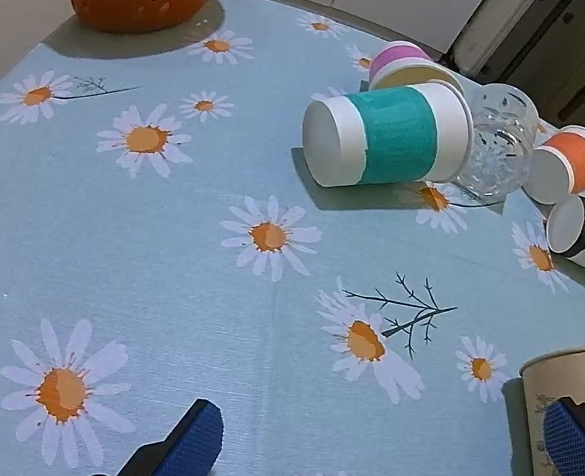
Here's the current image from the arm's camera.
Operator: Find an orange cup. Give the pixel, then the depth in cm. (Use missing if it's out of view.)
Robot: (569, 164), 28.8cm
Operator: What is the distance between the camera and the teal-banded cup @ (384, 141) in cm? (Use missing if it's out of view.)
Robot: 22.0cm
Operator: Give a pixel on the pink cup, and its distance along the optical axis in cm. (Use missing if it's out of view.)
Robot: (399, 59), 27.3cm
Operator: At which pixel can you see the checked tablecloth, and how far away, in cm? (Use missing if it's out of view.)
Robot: missing
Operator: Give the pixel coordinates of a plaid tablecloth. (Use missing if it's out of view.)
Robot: missing
